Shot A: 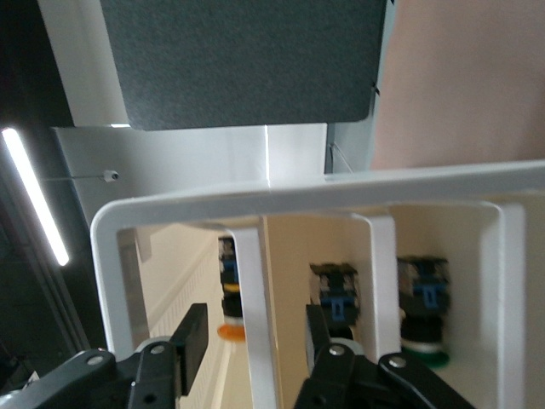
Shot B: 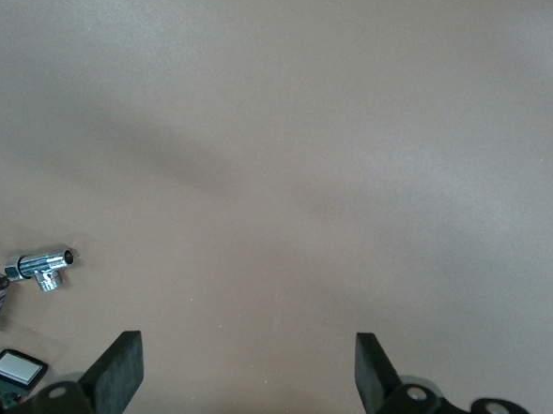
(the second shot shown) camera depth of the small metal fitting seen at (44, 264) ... 344 millimetres
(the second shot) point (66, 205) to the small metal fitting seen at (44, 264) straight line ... 61 millimetres
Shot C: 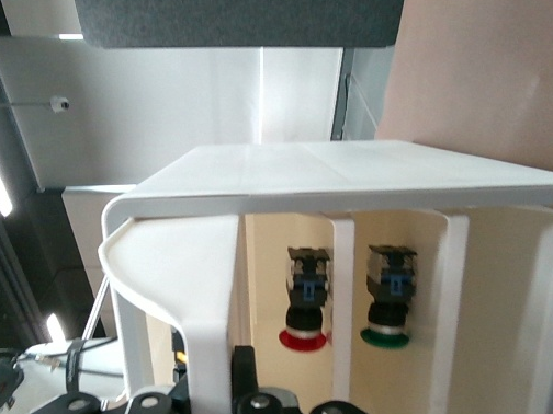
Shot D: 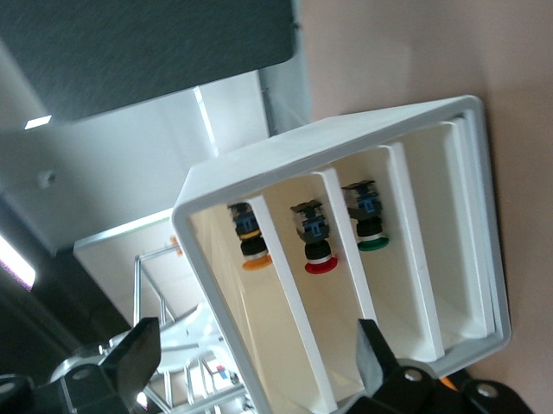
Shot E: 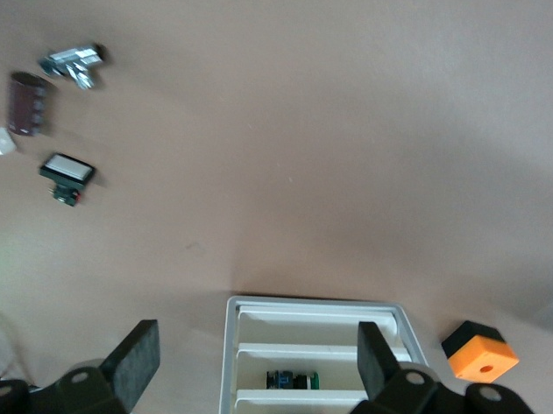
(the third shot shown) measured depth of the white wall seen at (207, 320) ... 123 millimetres
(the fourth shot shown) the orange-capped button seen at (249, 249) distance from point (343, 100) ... 354 millimetres
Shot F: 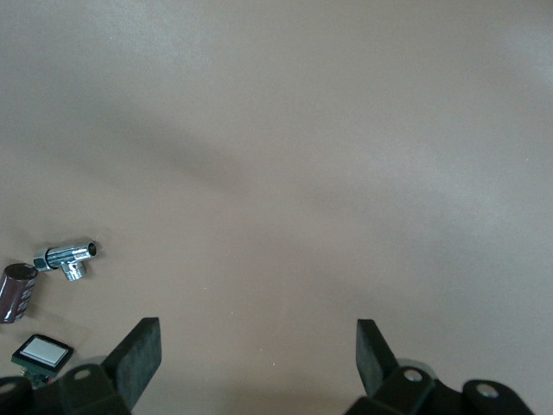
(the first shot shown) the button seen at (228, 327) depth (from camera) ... 239 millimetres
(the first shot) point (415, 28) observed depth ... 450 millimetres
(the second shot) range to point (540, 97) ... 329 millimetres
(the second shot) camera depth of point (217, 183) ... 346 millimetres
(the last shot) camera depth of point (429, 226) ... 357 millimetres
